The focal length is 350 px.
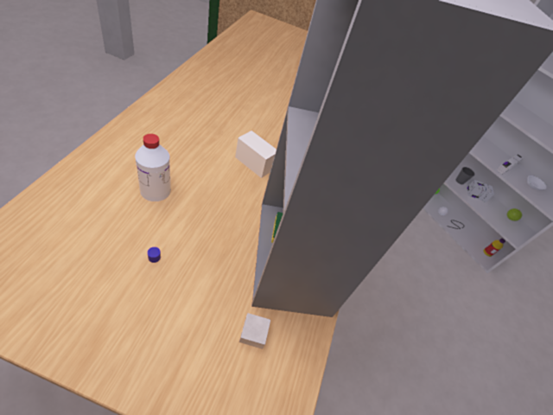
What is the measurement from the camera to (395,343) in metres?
1.64

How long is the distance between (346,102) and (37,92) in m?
2.59

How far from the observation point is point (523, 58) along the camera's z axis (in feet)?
0.91

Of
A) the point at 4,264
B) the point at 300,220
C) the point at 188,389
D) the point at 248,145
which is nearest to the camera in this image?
the point at 300,220

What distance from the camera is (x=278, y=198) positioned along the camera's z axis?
0.79 meters

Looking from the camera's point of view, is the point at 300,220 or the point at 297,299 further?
the point at 297,299

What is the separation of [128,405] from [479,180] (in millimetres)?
2246

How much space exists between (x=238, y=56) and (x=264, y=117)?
1.147 ft

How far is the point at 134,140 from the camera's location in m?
0.87

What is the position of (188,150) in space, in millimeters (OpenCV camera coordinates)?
(-224, -145, 885)

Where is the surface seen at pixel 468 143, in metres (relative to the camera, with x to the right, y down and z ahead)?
(0.191, -0.064, 0.344)

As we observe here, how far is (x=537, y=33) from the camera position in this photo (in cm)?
26.3

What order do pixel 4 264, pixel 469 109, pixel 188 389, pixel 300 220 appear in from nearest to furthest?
pixel 469 109 → pixel 300 220 → pixel 188 389 → pixel 4 264

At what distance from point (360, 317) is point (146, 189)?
51.66 inches

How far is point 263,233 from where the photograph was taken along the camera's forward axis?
0.76 m

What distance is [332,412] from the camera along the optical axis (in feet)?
4.58

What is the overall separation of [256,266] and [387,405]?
3.802ft

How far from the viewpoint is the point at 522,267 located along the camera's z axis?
213.3 cm

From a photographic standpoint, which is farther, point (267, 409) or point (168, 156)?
point (168, 156)

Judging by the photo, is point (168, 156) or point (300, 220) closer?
point (300, 220)

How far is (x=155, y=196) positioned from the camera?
2.463 ft

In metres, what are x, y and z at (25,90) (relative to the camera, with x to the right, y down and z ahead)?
(-1.616, -0.754, 2.226)

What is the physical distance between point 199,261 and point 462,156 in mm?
508
